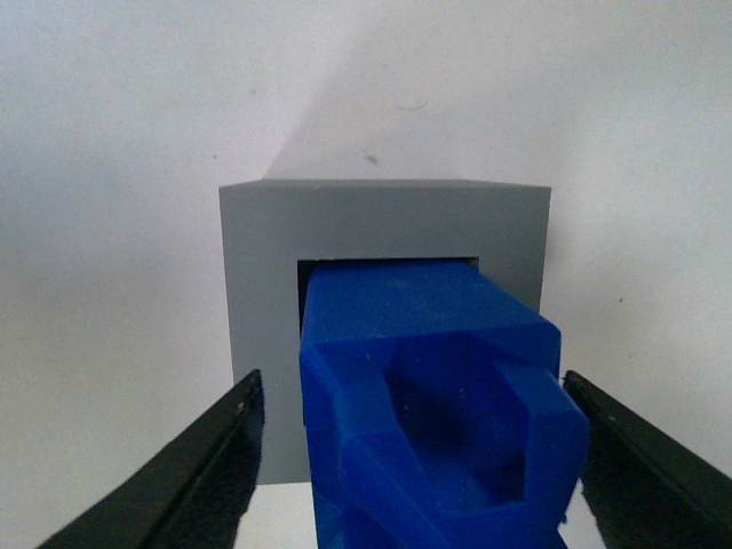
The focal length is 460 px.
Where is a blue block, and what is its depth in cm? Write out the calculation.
Location: (448, 435)
Opposite edges: (304, 404), (574, 404)
Apparent size = 574 - 304 = 270 px
Physical size ~ 4.5 cm
Distance from the camera = focal length * physical size / apparent size = 460 * 4.5 / 270 = 7.7 cm
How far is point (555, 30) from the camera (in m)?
0.20
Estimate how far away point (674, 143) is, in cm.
21.6
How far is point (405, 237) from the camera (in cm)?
12.3
